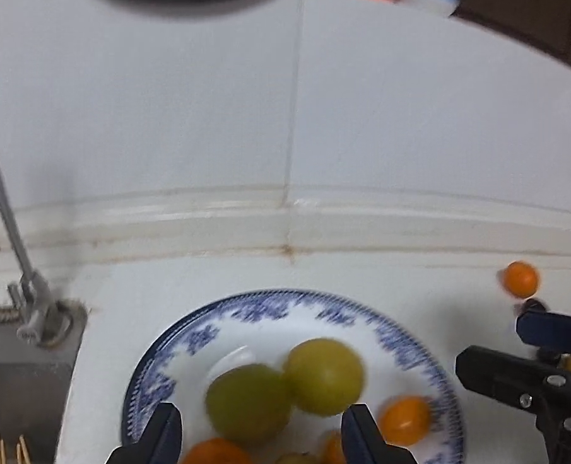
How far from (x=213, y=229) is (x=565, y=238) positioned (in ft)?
1.52

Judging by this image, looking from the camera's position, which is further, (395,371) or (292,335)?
(292,335)

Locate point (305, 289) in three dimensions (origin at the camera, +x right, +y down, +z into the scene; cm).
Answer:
(1.8, 5.0, 33.7)

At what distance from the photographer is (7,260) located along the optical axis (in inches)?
12.72

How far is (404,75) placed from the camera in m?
0.32

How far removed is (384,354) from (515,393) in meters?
0.17

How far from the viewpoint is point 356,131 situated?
344mm

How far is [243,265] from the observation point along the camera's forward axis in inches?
14.16

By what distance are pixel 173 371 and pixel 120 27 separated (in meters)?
0.27

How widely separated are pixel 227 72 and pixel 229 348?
21.7 cm

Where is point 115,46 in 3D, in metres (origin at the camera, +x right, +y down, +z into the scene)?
(-0.130, -0.155, 0.266)

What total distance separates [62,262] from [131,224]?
8.5 centimetres

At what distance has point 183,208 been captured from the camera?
35.1cm

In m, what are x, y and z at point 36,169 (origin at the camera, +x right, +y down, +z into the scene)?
(-0.225, -0.069, 0.303)

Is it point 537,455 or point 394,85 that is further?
point 394,85

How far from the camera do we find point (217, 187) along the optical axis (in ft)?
1.16

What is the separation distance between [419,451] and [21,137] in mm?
398

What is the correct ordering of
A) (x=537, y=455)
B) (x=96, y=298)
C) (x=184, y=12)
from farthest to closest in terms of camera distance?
(x=96, y=298) → (x=184, y=12) → (x=537, y=455)

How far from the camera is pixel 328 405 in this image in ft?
0.68

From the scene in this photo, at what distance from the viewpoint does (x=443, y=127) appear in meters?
0.35

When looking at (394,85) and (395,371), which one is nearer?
(395,371)

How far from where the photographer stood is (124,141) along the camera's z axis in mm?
311

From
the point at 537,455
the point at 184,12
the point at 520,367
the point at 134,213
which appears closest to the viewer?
the point at 520,367
